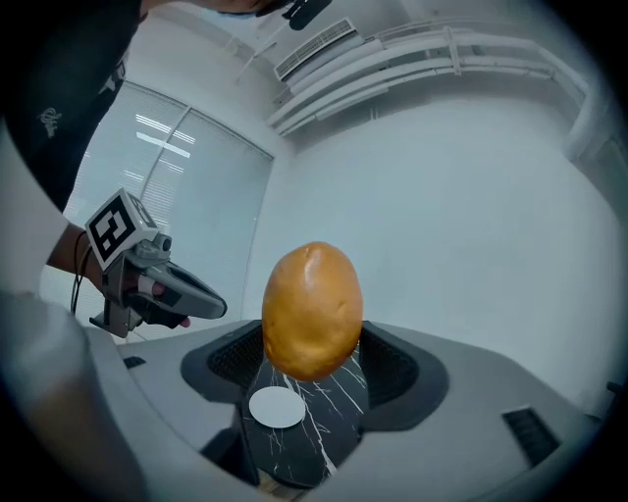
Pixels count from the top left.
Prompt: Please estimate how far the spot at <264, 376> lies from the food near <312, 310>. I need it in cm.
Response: approximately 57.5 centimeters

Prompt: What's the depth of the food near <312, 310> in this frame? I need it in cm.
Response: approximately 6.6 centimeters

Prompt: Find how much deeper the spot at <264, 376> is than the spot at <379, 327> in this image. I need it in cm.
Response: approximately 34.2 centimeters

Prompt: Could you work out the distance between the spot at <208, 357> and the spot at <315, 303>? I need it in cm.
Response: approximately 4.8 centimeters

